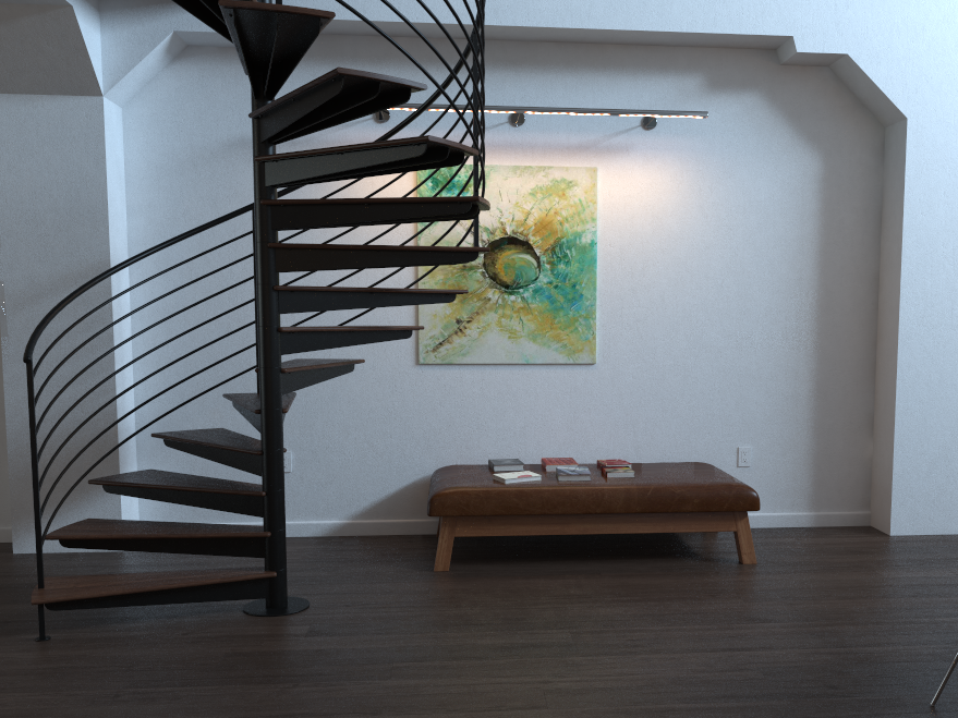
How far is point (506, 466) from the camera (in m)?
5.76
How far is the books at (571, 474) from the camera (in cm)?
546.4
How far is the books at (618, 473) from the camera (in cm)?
554.9
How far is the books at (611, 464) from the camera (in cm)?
583.1
